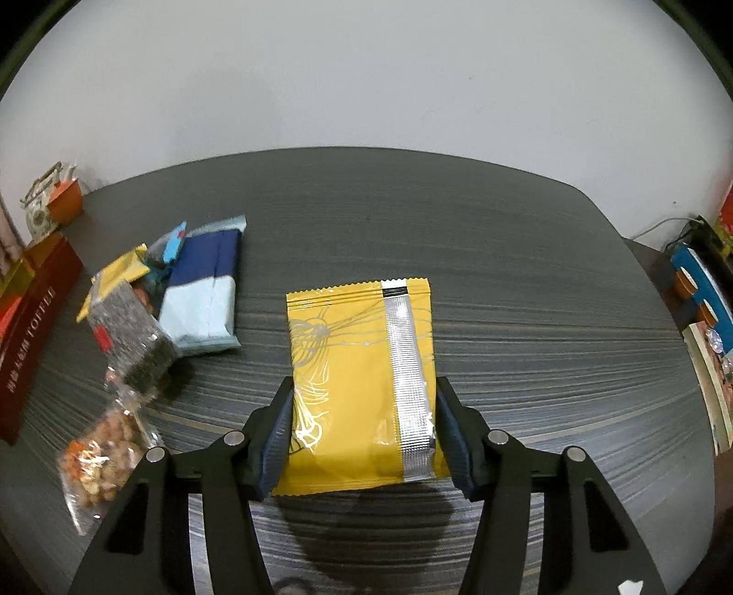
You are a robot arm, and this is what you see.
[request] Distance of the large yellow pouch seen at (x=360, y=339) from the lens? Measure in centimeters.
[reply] 11.1cm.
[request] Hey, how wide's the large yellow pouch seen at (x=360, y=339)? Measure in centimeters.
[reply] 5.4cm.
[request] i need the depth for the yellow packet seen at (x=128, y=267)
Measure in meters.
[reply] 0.165m.
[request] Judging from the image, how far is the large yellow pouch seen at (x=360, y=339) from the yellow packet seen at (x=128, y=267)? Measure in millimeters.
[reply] 200mm.
